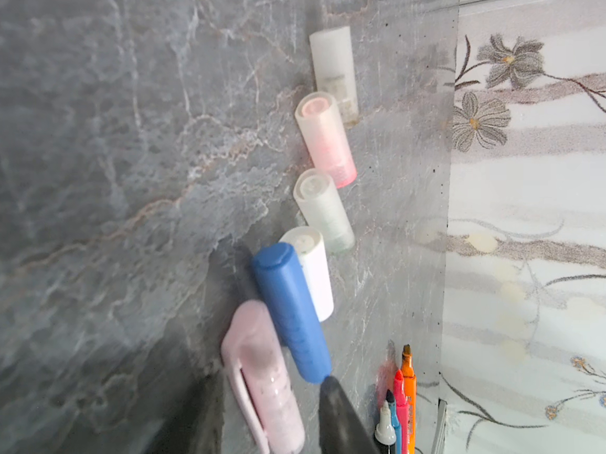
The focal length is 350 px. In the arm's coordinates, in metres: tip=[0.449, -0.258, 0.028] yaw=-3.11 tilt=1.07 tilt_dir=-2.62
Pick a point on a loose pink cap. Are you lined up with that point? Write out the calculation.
Loose pink cap: pixel (263, 385)
Spot straight below the gripper: (247, 382)
Gap right in the picture ≈ 0.006 m
Gap up in the picture ≈ -0.003 m
Picture right, in the arm's axes = (cos(yaw), sin(yaw)) = (cos(-3.11), sin(-3.11)) = (-1.000, -0.032)
Picture up, in the arm's axes = (-sin(yaw), cos(yaw)) = (0.032, -1.000)
Move = gap right × picture right + gap up × picture up = 0.006 × (-1.000, -0.032) + (-0.003) × (0.032, -1.000) = (-0.006, 0.003) m
New position = tip + move = (0.449, -0.258) + (-0.006, 0.003) = (0.443, -0.255) m
Length of the move = √((-0.006)² + 0.003²) = 0.007 m
Lined up (within 0.02 m)? 0.007 < 0.02, so yes
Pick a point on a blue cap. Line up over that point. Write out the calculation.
Blue cap: pixel (288, 309)
Spot straight below the gripper: (247, 382)
Gap right in the picture ≈ 0.014 m
Gap up in the picture ≈ 0.017 m
Picture right, in the arm's axes = (cos(yaw), sin(yaw)) = (cos(-3.11), sin(-3.11)) = (-1.000, -0.032)
Picture up, in the arm's axes = (-sin(yaw), cos(yaw)) = (0.032, -1.000)
Move = gap right × picture right + gap up × picture up = 0.014 × (-1.000, -0.032) + 0.017 × (0.032, -1.000) = (-0.013, -0.017) m
New position = tip + move = (0.449, -0.258) + (-0.013, -0.017) = (0.436, -0.275) m
Length of the move = √((-0.013)² + (-0.017)²) = 0.021 m
Already lined up (within 0.02 m)? 0.021 ≥ 0.02, so no
